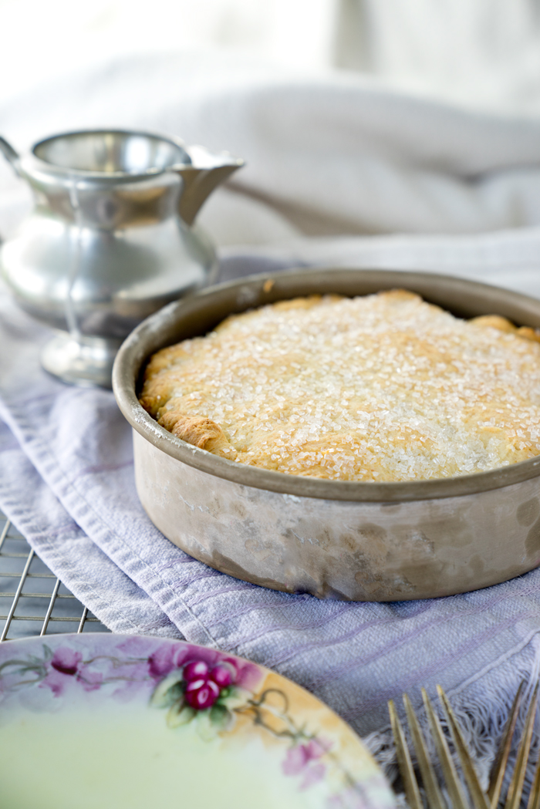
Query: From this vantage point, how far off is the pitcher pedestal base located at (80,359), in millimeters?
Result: 663mm
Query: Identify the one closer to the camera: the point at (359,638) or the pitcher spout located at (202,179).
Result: the point at (359,638)
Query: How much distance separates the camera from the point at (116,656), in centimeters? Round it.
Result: 45cm
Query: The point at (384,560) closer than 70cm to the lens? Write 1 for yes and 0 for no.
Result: 1
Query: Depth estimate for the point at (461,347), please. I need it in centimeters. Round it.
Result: 59cm
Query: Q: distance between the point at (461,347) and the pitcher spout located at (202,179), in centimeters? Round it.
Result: 18cm
